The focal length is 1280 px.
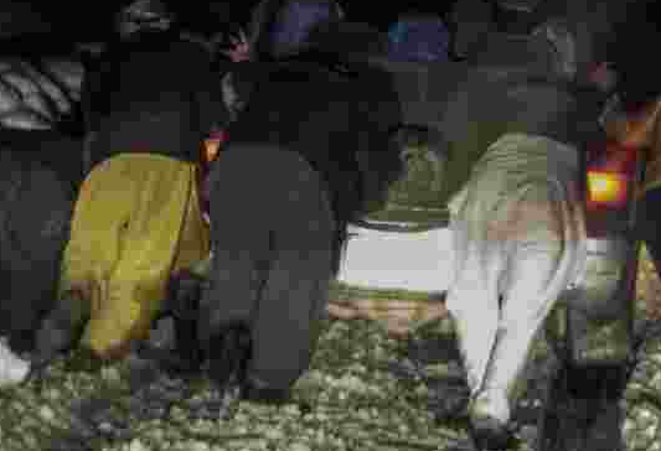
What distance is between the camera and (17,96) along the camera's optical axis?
327 inches

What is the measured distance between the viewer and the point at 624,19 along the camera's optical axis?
497 inches

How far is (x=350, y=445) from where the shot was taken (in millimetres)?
4918

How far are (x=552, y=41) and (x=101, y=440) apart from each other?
2934 mm

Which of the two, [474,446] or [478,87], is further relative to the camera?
[478,87]

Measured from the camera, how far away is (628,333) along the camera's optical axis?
217 inches

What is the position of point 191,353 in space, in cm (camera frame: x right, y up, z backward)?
(-60, -56, -571)

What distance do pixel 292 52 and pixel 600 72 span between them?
1.51m

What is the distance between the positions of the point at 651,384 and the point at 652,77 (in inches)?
68.8

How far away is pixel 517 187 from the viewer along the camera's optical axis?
17.4 feet

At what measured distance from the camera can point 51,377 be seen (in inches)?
208

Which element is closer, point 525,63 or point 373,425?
point 373,425

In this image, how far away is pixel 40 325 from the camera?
550cm

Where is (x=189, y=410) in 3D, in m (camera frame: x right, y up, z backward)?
(-0.55, -0.73, -5.14)

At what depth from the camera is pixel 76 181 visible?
5.89m

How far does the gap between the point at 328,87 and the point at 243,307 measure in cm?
102

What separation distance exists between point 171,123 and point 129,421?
1387 mm

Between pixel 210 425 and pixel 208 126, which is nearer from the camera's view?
pixel 210 425

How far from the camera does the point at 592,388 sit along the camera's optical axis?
17.8 feet

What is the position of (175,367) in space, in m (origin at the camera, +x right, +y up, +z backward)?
(-0.67, -0.61, -5.65)

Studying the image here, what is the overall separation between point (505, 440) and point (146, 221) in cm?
188
